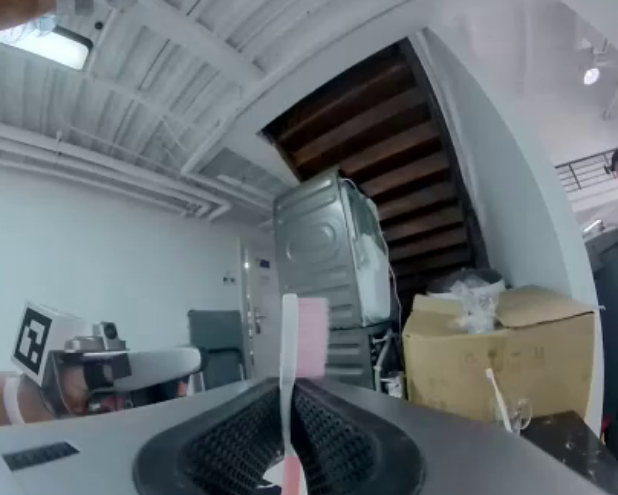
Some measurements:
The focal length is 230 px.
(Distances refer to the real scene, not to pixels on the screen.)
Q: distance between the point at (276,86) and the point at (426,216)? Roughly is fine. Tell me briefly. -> Roughly 1.7 m.
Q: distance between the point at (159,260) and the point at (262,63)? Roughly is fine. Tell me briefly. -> Roughly 2.0 m.
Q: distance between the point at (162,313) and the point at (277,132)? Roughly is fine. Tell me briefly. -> Roughly 2.0 m.
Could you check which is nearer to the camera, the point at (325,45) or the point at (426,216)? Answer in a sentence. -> The point at (325,45) is nearer the lens.
